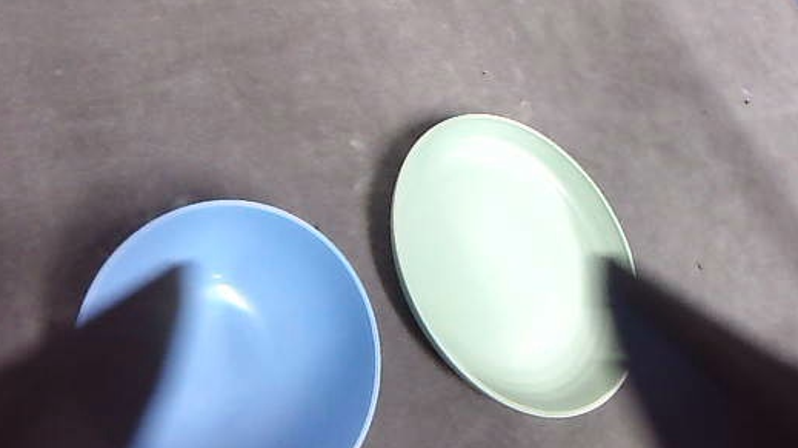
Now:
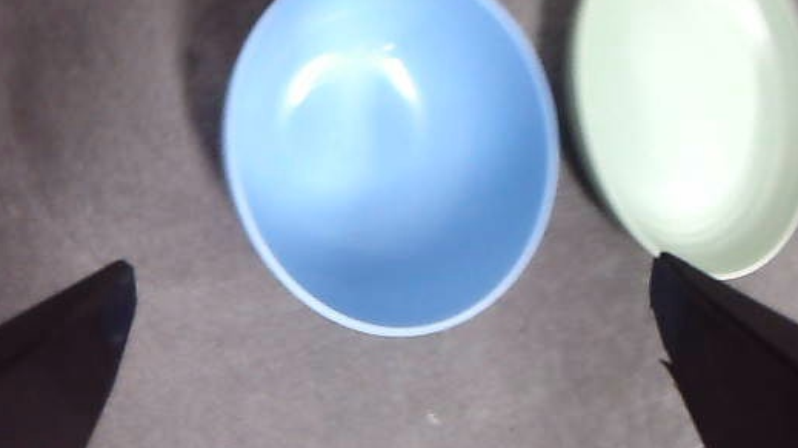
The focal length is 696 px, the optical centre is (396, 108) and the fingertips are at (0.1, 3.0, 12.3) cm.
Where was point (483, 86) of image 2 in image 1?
[312, 292]
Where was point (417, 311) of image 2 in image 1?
out of view
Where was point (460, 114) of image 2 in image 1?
[297, 322]
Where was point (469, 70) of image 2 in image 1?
[297, 280]
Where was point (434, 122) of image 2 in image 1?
[272, 336]
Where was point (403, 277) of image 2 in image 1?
out of view
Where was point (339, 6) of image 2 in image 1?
[172, 253]
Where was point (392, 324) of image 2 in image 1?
out of view
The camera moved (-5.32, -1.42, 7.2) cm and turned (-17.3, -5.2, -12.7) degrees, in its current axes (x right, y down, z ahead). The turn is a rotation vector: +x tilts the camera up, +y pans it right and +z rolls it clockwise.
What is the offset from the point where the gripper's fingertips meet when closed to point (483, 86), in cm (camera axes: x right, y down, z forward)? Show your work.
Same point in image 1: (312, 292)
Lens distortion: small
Corrected for the turn = (312, 292) rotated by (17.3, 5.2, 12.7) degrees = (363, 64)
Shift in x = 363 - 483 = -120 px
Pixels from centre = 363 - 396 = -33 px
Depth = (focal length * move right - pixels from centre * move ahead) / shift = (696 * (-5.32) - (-33) * 7.2) / (-120) = (-3702.72 - (-237.6)) / (-120) = -3465.12 / (-120) = 28.9 cm
Right of the camera = (x - centre x) * depth / focal length = (483 - 396) * 28.9 / 696 = 3.6 cm
Down from the camera = (y - centre y) * depth / focal length = (86 - 108) * 28.9 / 696 = -0.9 cm
From the fingertips = (right, down, depth) - fingertips = (3.6, -0.9, 28.9) - (0.1, 3.0, 12.3) = (3.5, -3.9, 16.6) cm
Would the fingertips close on that exact spot? no
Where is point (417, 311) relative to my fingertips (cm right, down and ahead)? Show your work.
Same point in image 1: out of view, so can't triangulate
Depth ~ 25.5 cm
Right of the camera = (x - centre x) * depth / focal length = (417 - 396) * 25.5 / 696 = 0.8 cm
Down from the camera = (y - centre y) * depth / focal length = (311 - 108) * 25.5 / 696 = 7.4 cm
From the fingertips = (right, down, depth) - fingertips = (0.8, 7.4, 25.5) - (0.1, 3.0, 12.3) = (0.7, 4.4, 13.2) cm
Would the fingertips close on that exact spot? no
